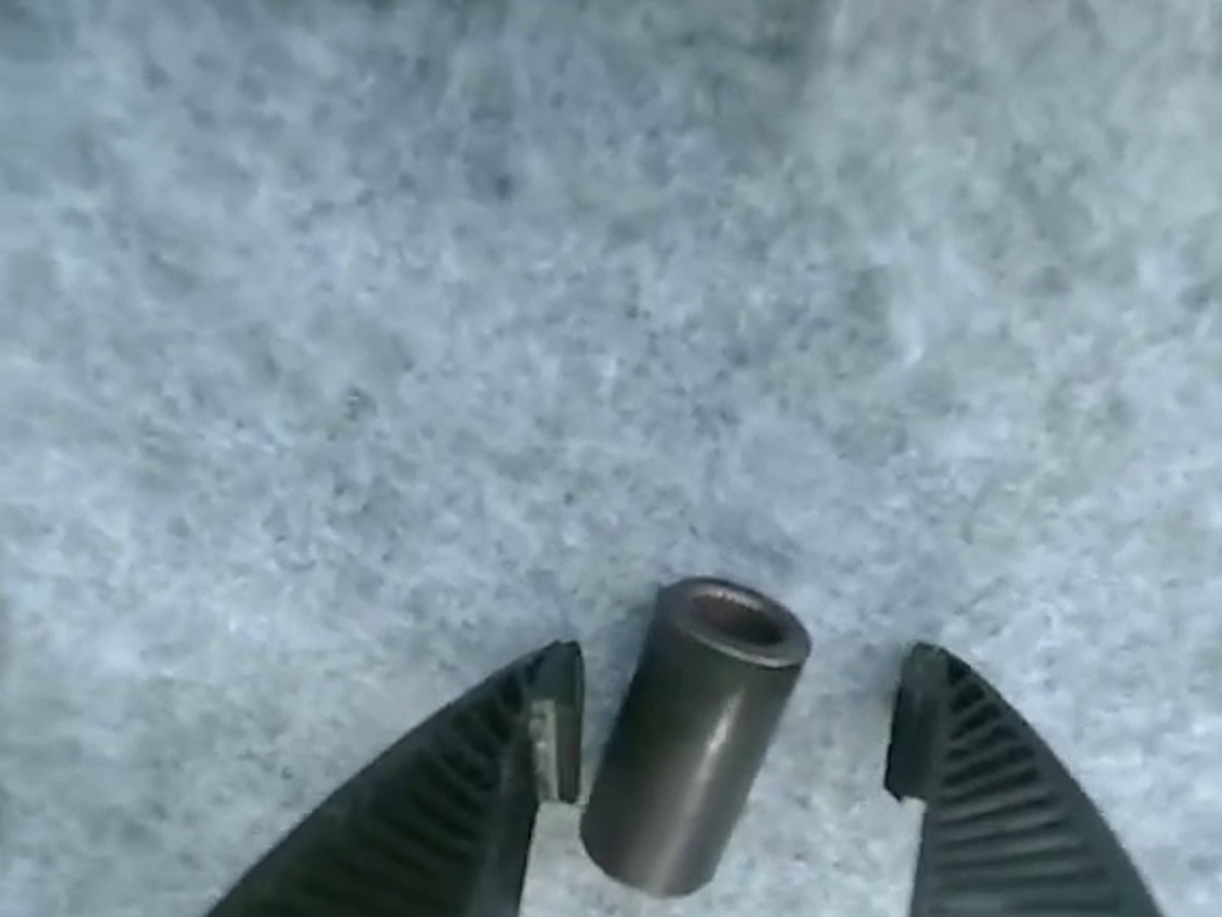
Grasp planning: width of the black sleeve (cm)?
1.8
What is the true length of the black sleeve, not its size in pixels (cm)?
3.9
